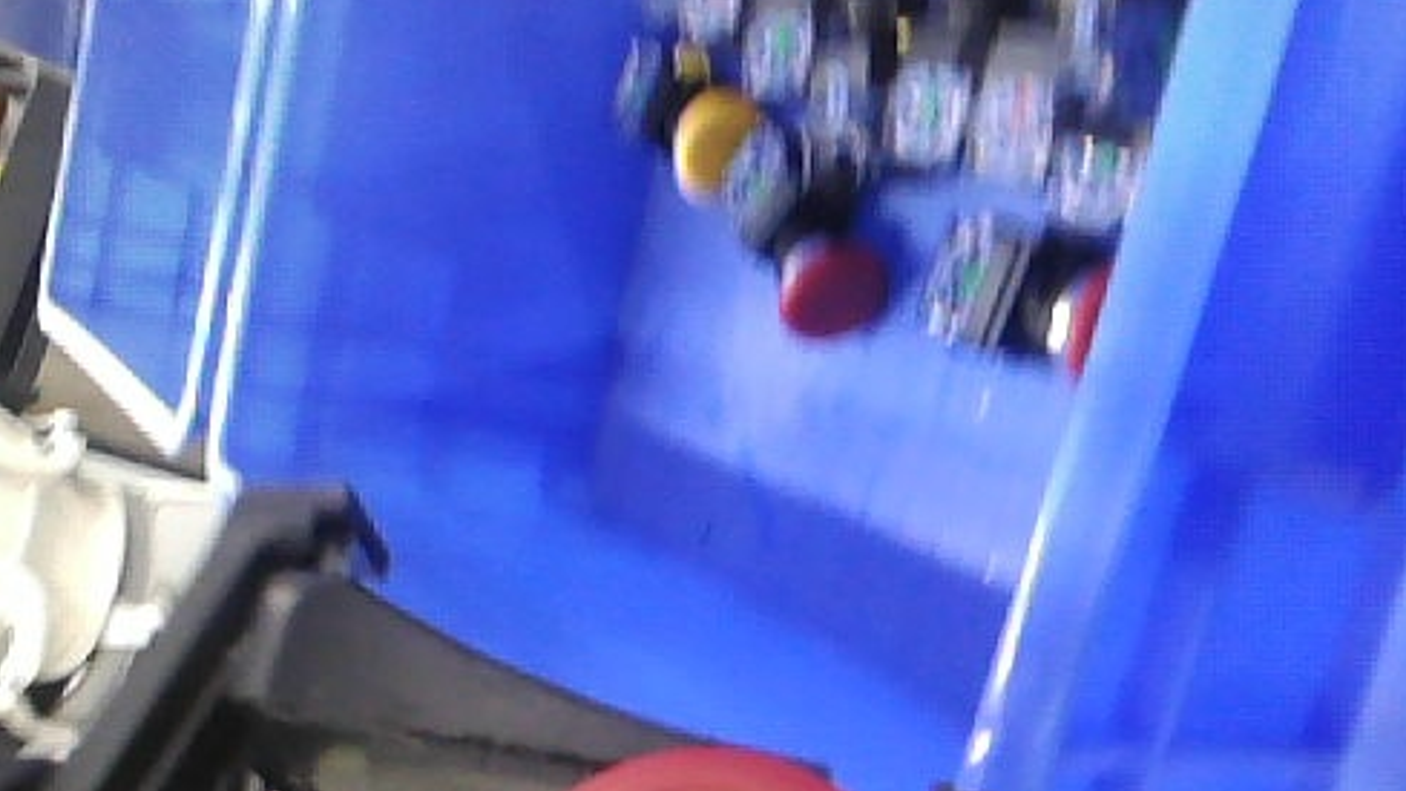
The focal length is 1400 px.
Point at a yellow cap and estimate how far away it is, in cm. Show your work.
Position in the image: (717, 122)
Endpoints: (681, 191), (734, 89)
Apparent size = √((734 − 681)² + (191 − 89)²) = 115 px
Physical size ≈ 3.9 cm
Distance from the camera = focal length × physical size / apparent size = 1400 × 3.9 / 115 = 47.5 cm
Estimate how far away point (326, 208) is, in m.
0.516
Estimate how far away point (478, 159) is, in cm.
53.6
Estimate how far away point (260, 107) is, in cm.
51.7
